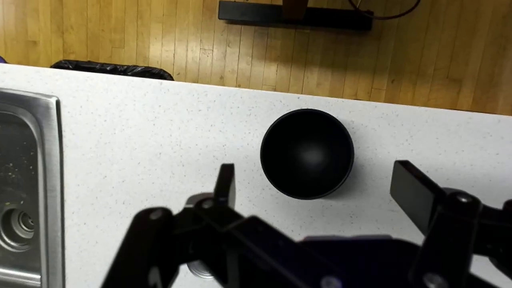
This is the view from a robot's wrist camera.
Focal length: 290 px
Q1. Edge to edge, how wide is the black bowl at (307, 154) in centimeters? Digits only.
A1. 12

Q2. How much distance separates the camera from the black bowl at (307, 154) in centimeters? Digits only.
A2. 44

